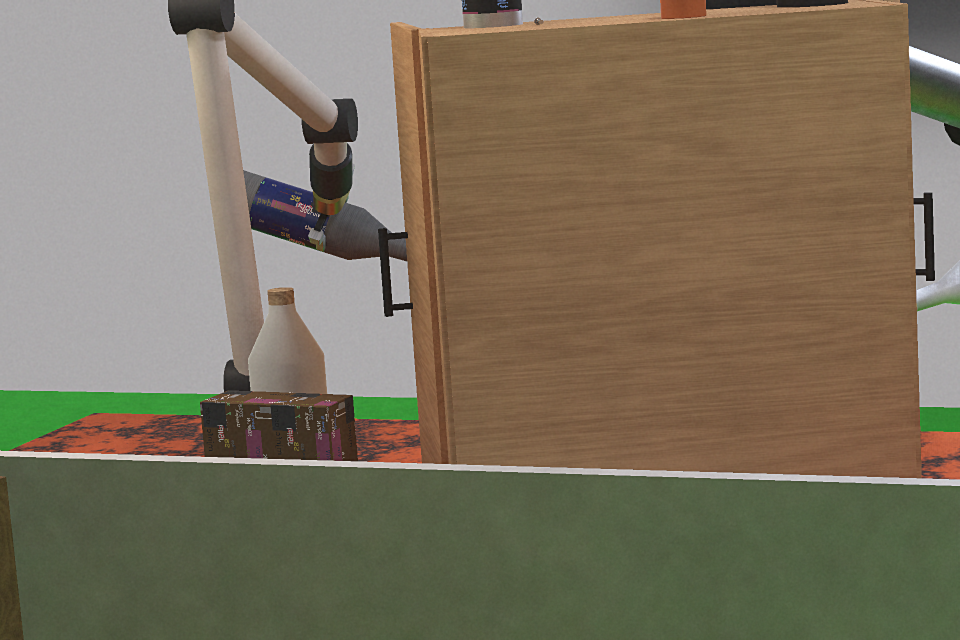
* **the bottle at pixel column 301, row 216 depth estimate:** 2.97 m
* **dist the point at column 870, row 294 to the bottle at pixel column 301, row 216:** 1.00 m
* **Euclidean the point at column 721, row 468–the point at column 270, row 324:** 0.55 m
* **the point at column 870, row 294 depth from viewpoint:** 2.22 m
